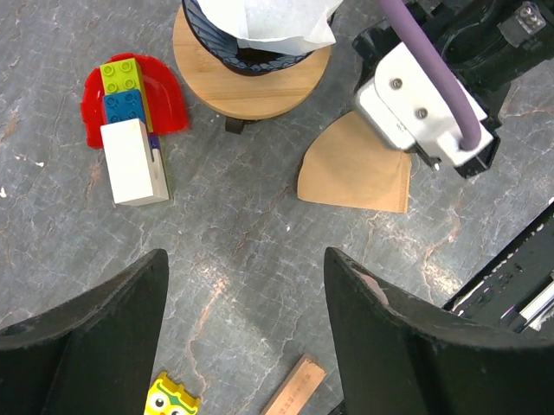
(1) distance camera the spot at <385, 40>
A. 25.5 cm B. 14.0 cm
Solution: A.
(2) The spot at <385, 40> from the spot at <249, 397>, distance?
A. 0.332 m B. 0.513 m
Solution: A.
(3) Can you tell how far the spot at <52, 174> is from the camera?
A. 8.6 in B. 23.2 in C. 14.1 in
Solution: C.
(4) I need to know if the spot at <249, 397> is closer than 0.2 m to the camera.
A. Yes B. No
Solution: B.
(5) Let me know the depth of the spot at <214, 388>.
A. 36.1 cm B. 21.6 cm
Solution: A.
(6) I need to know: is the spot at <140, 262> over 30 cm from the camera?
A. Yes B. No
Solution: B.
